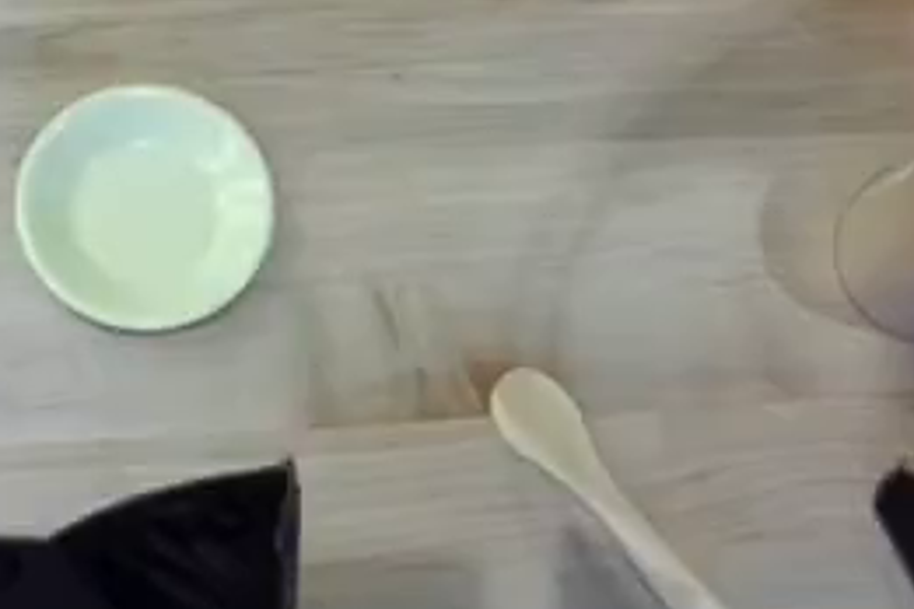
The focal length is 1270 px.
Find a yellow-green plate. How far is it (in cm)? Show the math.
Pixel: (141, 208)
Edges: (15, 208), (274, 208)
Apparent size = 274 - 15 = 259 px
True size ≈ 8.0 cm
Distance = focal length * true size / apparent size = 1270 * 8.0 / 259 = 39.2 cm
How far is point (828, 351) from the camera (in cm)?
42.4
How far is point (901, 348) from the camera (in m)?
0.427
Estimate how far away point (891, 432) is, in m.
0.421
